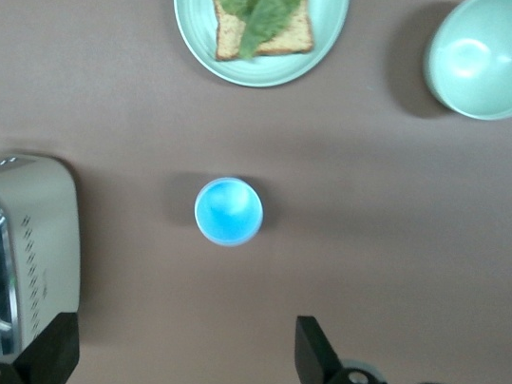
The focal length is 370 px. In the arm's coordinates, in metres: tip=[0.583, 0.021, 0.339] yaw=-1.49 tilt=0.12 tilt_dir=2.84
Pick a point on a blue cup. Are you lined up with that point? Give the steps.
Blue cup: at (228, 205)
Where the gripper would land: (214, 194)
Offset right in the picture ≈ 0.019 m
Offset up in the picture ≈ -0.017 m
Picture right, in the arm's axes = (cos(yaw), sin(yaw)) = (cos(-1.49), sin(-1.49)) = (0.081, -0.997)
Picture up, in the arm's axes = (-sin(yaw), cos(yaw)) = (0.997, 0.081)
Move = offset right · picture right + offset up · picture up = 0.019 · (0.081, -0.997) + (-0.017) · (0.997, 0.081) = (-0.015, -0.020) m
Goal = tip + move = (0.583, 0.021) + (-0.015, -0.020) = (0.568, 0.001) m
Distance to move = √((-0.015)² + (-0.020)²) = 0.025 m
Lined up (within 0.02 m)? 0.025 ≥ 0.02, so no
